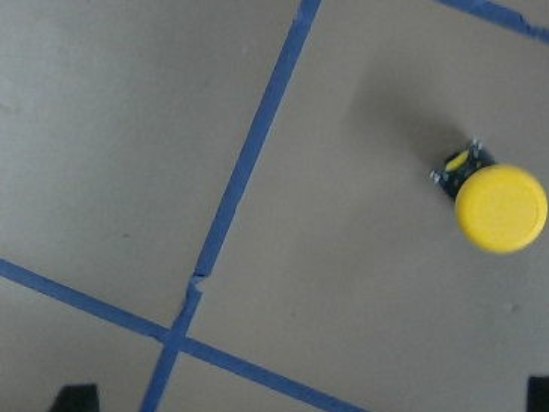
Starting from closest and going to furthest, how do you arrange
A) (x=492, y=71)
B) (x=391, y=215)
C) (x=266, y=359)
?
(x=492, y=71), (x=391, y=215), (x=266, y=359)

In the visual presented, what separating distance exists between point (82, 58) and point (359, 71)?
156 millimetres

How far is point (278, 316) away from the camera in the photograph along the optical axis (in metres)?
0.414

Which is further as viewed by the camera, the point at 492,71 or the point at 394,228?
the point at 394,228

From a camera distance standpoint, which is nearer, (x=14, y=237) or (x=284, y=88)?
(x=284, y=88)

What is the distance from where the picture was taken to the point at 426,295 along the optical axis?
0.403 metres

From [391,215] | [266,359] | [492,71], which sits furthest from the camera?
[266,359]

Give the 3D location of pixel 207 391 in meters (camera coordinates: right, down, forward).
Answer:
(-0.040, 0.110, 0.430)

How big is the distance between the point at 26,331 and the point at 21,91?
0.147 m

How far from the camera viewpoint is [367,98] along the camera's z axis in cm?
38.0

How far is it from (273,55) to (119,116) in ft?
0.311

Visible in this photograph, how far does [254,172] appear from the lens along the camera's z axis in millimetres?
396

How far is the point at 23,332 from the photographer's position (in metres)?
0.433

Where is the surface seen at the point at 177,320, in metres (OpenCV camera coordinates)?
(-0.058, 0.067, 0.421)

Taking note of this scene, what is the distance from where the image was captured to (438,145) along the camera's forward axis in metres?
0.382

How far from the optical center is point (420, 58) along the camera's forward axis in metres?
0.372

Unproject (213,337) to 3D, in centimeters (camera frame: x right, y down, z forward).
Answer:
(-3.6, 7.7, 42.2)

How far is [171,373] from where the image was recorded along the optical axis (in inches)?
16.91

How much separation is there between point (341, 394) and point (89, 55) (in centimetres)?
24.4

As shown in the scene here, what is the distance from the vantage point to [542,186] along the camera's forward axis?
0.383 m

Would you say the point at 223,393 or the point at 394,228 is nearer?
the point at 394,228

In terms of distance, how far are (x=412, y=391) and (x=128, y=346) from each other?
169mm

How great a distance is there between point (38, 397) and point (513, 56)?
1.129 ft
